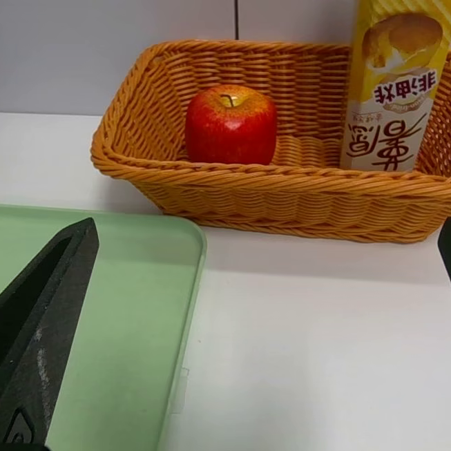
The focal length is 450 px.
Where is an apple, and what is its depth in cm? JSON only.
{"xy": [232, 112], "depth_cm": 35.6}
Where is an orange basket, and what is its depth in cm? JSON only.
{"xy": [299, 197], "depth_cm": 32.5}
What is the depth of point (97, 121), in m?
0.510
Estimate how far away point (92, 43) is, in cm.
45.2
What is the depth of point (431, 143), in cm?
40.3
